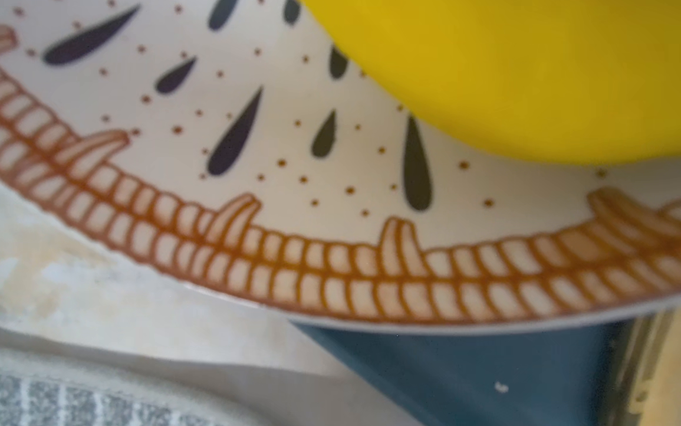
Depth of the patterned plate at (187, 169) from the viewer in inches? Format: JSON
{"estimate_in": 2.9}
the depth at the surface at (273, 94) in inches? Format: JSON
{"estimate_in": 3.3}
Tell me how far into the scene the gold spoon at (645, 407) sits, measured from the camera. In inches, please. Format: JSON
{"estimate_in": 3.4}
